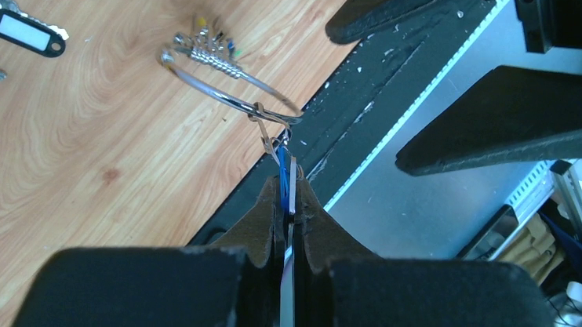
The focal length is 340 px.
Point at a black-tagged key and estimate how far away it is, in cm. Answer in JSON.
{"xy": [14, 28], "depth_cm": 25.0}
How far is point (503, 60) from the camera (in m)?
0.48
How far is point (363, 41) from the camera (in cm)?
38.0
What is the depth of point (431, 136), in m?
0.15
